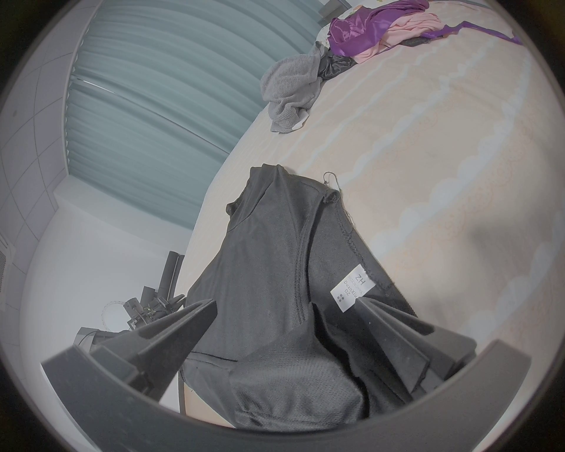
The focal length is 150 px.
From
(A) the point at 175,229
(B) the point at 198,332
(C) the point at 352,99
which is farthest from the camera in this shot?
(A) the point at 175,229

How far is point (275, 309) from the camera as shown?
14.5cm

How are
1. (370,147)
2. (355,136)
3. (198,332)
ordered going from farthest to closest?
(355,136) → (370,147) → (198,332)

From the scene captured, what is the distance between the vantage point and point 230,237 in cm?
30.6

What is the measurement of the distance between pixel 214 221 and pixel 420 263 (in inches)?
22.12

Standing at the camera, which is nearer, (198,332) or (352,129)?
(198,332)

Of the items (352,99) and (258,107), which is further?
(258,107)

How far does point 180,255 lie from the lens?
82.53 inches

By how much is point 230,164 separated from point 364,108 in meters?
0.81

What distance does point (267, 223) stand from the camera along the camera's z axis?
21.5 cm

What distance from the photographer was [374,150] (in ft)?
0.41

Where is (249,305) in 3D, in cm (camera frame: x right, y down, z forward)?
(-4.1, 10.1, 17.8)

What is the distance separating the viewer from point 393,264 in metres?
0.09

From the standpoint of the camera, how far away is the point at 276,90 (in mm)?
266

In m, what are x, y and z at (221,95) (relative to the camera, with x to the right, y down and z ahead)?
(-0.542, -1.167, 1.038)

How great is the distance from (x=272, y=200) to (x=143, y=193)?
2.49 m

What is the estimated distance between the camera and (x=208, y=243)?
472 millimetres

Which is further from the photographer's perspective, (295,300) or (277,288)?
(277,288)

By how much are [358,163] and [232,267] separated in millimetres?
241

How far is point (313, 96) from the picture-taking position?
29.0 centimetres

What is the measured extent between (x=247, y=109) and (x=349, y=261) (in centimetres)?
157.1

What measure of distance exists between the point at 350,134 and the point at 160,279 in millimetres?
2769

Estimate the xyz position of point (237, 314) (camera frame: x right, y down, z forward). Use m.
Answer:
(-0.064, 0.125, 0.193)
